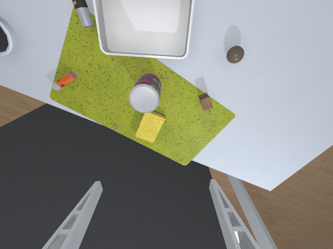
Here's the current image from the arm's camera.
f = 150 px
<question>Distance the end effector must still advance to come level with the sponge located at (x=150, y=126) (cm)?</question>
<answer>about 31.2 cm</answer>
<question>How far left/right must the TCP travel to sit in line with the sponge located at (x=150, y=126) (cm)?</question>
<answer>3.9 cm left</answer>
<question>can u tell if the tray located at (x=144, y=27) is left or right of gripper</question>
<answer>left</answer>
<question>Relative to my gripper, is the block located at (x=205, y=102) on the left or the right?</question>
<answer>right</answer>
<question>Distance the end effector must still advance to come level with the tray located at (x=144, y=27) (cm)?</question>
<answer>about 32.7 cm</answer>
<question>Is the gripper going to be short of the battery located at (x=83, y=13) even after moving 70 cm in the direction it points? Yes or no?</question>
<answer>no</answer>
